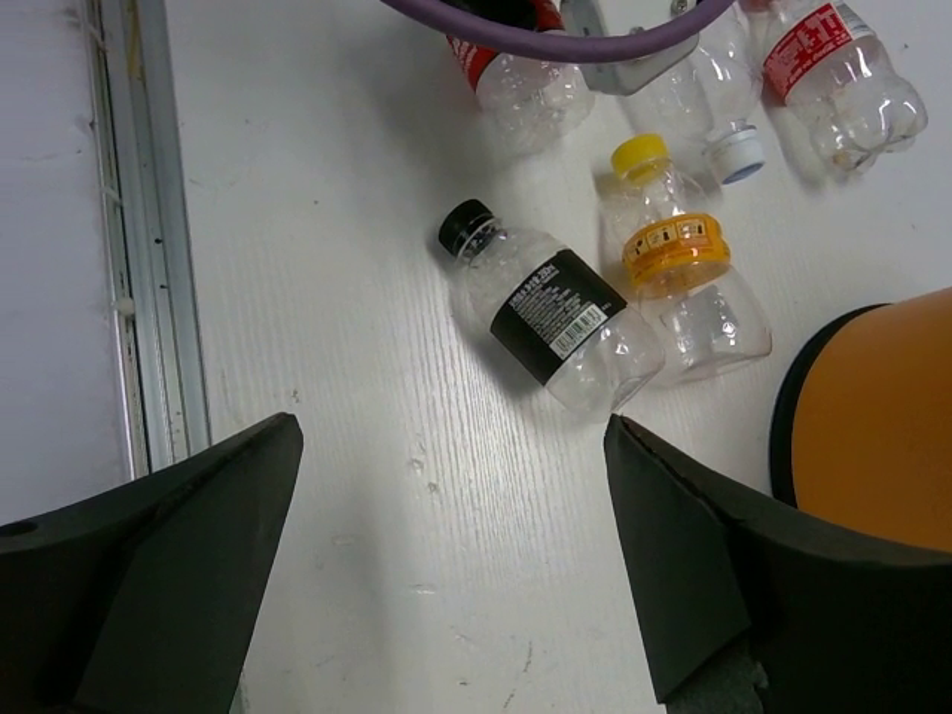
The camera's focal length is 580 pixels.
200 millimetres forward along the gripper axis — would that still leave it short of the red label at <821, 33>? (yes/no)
yes
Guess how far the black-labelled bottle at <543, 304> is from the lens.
281 millimetres
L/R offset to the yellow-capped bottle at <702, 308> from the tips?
129 millimetres right
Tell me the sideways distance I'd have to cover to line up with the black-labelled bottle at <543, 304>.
38 millimetres right
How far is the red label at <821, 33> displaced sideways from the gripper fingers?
224 millimetres right
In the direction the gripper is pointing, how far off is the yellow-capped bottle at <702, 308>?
144 millimetres
